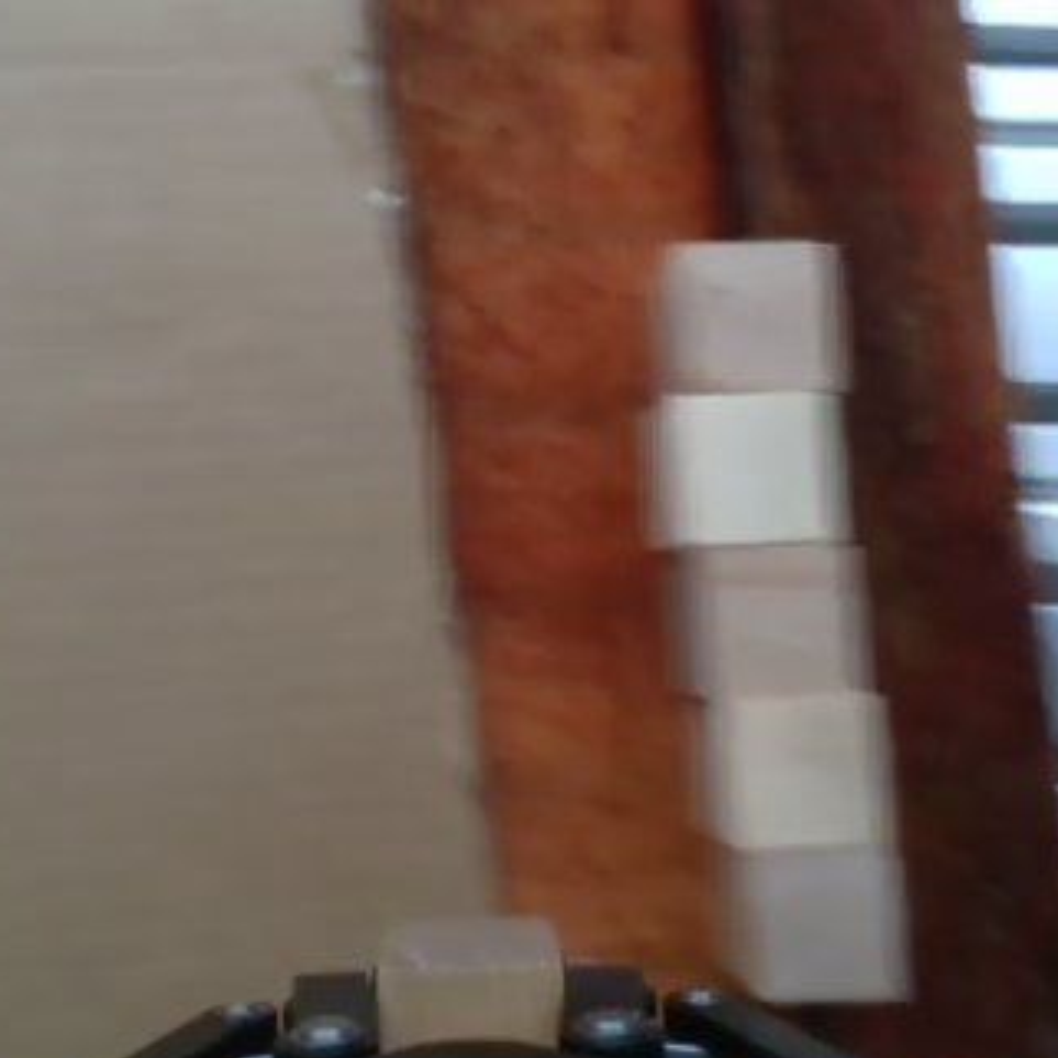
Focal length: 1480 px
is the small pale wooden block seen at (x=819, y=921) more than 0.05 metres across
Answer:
nope
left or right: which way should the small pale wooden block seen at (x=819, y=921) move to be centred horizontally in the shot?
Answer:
left
